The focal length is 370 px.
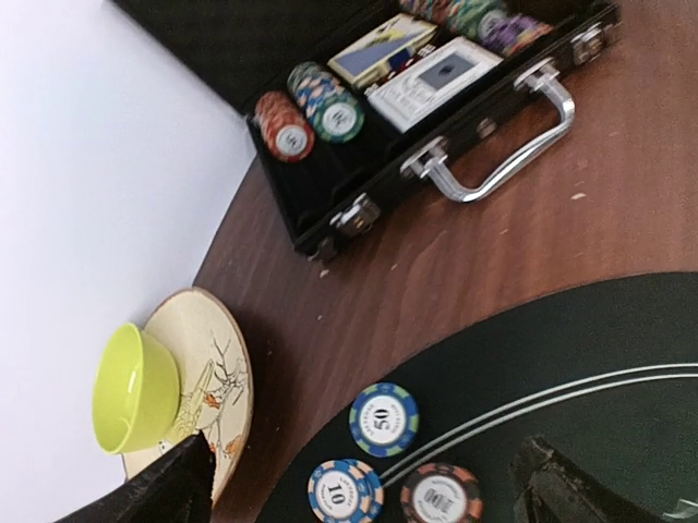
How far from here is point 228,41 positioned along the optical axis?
29.2cm

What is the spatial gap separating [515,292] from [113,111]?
0.35 meters

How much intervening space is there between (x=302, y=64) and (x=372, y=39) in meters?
0.07

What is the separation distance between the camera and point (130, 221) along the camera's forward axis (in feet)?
0.96

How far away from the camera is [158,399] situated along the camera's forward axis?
23.9 centimetres

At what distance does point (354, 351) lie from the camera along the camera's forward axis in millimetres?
219

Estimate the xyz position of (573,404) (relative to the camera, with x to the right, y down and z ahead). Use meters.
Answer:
(0.100, 0.061, 0.144)

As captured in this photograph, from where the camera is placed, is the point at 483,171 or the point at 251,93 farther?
the point at 251,93

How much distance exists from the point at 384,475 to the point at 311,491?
46 mm

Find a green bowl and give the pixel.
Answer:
[134, 386]

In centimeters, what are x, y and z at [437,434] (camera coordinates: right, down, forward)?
(4.0, 8.2, 17.2)

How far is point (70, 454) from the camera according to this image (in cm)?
25.6

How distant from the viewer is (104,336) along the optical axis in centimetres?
28.5

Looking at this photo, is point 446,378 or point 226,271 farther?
point 226,271

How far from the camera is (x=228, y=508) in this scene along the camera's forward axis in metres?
0.22

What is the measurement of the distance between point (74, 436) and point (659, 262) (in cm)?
47.5

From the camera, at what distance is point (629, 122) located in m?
0.17

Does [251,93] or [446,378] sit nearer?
[446,378]
